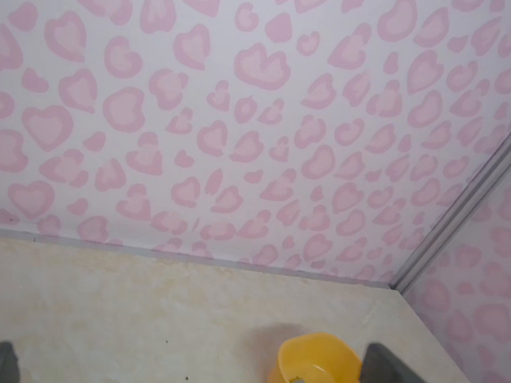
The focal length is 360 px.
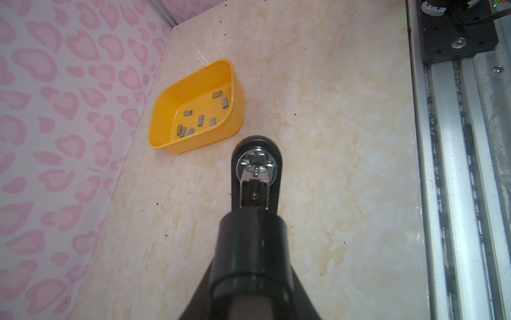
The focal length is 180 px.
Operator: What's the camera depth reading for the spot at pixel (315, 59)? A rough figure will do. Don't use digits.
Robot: Three hundred fifty-six millimetres.
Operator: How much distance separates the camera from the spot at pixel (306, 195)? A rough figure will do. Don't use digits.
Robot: Two hundred eighty-five millimetres.
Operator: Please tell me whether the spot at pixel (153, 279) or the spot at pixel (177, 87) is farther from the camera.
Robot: The spot at pixel (177, 87).
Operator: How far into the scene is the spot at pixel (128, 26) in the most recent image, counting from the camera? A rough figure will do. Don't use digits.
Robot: Six hundred eight millimetres.
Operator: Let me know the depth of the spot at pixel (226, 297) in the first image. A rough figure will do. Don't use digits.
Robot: Six hundred seventy-six millimetres.
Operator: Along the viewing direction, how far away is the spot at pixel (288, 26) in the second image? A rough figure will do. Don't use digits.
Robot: Four hundred eighteen millimetres.
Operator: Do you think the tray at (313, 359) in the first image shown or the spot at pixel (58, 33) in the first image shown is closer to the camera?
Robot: The spot at pixel (58, 33) in the first image shown.
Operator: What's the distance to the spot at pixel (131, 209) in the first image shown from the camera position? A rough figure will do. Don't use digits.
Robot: Six hundred twenty-nine millimetres.
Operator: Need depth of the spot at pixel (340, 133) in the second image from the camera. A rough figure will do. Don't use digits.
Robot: Two hundred ninety millimetres.
